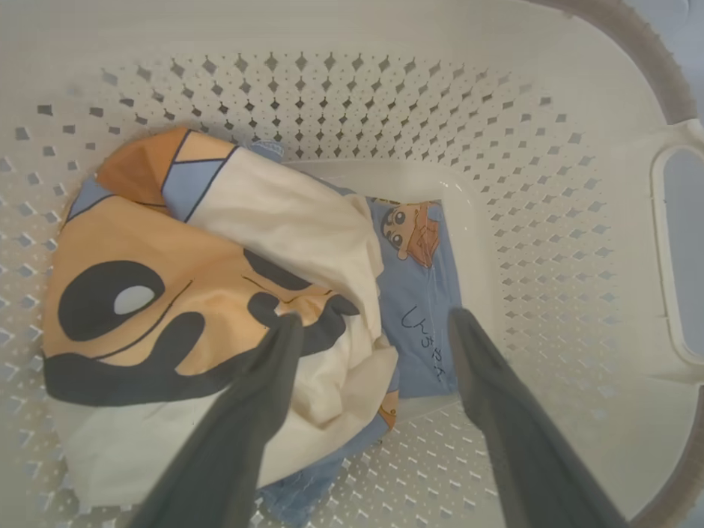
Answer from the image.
[request] I'm trying to tell which is farther from the camera, the spot at (x=540, y=341) or the spot at (x=631, y=496).
[reply] the spot at (x=540, y=341)
[request] I'm trying to tell which is farther from the camera, the spot at (x=506, y=20) or the spot at (x=230, y=117).
[reply] the spot at (x=230, y=117)
[request] How far is the spot at (x=666, y=78) from where the picture was taken?
[reply] 14.8 centimetres
[request] Compute the depth of the spot at (x=647, y=311) in camera coordinates.
[reply] 17.0 centimetres
[request] From where this photo was taken, how far away is the spot at (x=613, y=22)?
[reply] 15.1 centimetres
[request] Let me check the distance from the spot at (x=613, y=22) to the spot at (x=540, y=341).
[reply] 18.5 centimetres
